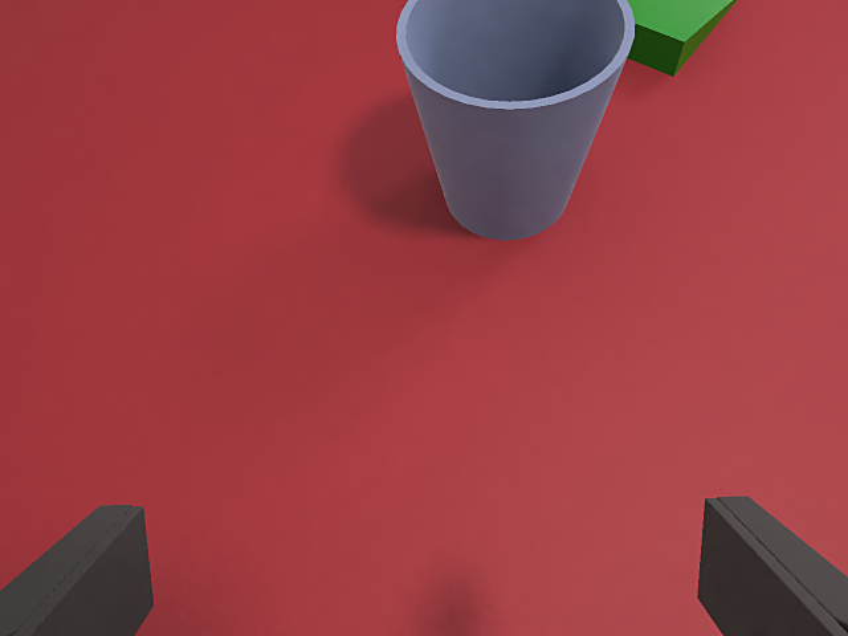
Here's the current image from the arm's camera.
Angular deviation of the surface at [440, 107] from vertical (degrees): 8
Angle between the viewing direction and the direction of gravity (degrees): 29
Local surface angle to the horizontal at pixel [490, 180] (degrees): 82
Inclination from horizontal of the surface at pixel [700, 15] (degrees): 14
